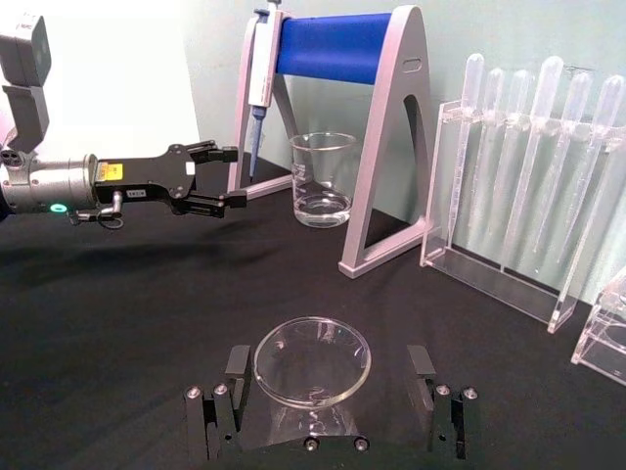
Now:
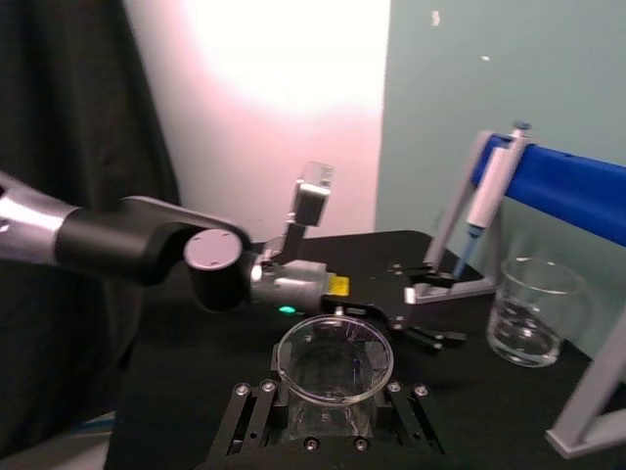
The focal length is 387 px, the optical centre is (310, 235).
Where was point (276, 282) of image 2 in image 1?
[32, 177]
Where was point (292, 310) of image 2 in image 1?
[67, 209]
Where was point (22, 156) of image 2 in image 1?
out of view
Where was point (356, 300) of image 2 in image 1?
[132, 181]
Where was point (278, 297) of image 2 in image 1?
[40, 194]
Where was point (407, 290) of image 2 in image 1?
[187, 164]
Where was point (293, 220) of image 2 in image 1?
[7, 83]
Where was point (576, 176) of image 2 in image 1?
[321, 35]
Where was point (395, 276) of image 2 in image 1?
[176, 155]
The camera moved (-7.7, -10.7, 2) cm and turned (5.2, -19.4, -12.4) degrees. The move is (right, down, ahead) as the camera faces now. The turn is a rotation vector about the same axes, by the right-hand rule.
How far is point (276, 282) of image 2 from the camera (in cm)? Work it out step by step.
In image 1: (32, 177)
Lens distortion: small
Corrected for the turn = (32, 177) rotated by (-5.2, 19.4, 12.4) degrees = (210, 182)
Parallax in y = 182 − 282 = -100 px
Pixels from centre = 182 − 235 = -53 px
Depth = (focal length × move down − pixels from centre × move ahead) / parallax = (387 × (-10.7) − (-53) × 2) / (-100) = (-4140.9 − (-106)) / (-100) = -4034.9 / (-100) = 40.3 cm
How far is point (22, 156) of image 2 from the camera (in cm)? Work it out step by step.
In image 1: out of view, so can't triangulate
Estimated depth ≈ 73.4 cm
